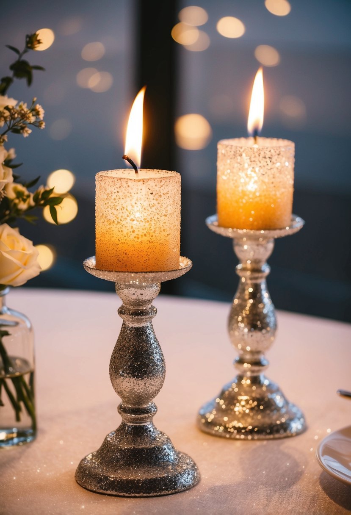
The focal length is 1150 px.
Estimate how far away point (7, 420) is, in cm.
101.8
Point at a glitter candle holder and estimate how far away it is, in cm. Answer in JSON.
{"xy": [137, 409], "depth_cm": 92.3}
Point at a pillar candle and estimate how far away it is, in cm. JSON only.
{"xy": [137, 220], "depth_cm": 87.3}
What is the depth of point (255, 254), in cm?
106.4
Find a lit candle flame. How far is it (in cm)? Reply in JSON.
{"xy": [136, 129], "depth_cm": 90.7}
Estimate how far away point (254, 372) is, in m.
1.074
